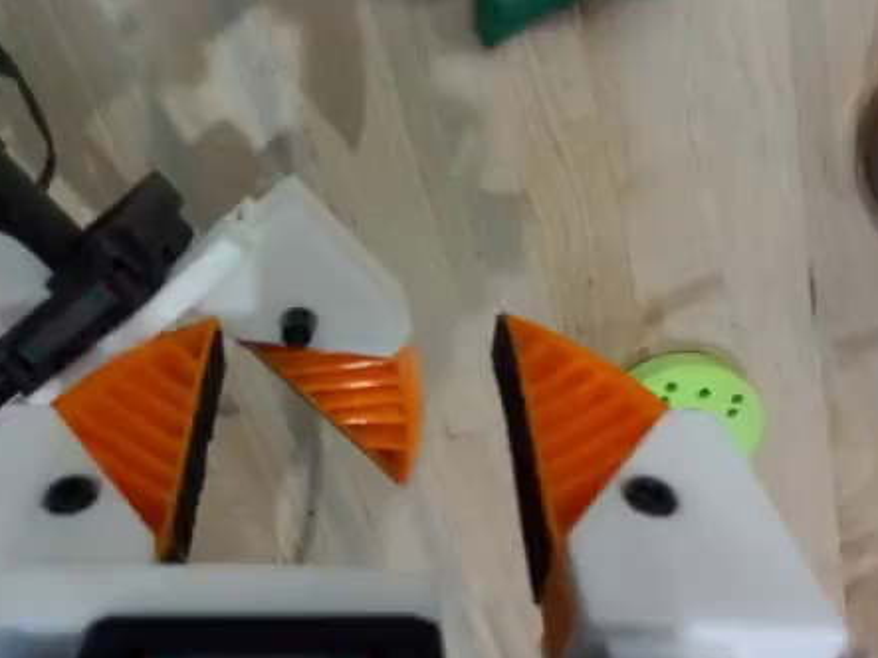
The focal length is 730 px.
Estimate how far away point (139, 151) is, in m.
0.36
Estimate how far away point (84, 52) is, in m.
0.34
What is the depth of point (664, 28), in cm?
33.8
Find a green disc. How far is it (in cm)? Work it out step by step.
Pixel: (694, 383)
Opposite edges: (653, 357), (763, 427)
Size in the image = sqrt((763 - 653)^2 + (427 - 357)^2) = 130 px
Real size: about 7.4 cm
Depth = focal length * real size / size in the image = 730 * 7.4 / 130 = 41.6 cm
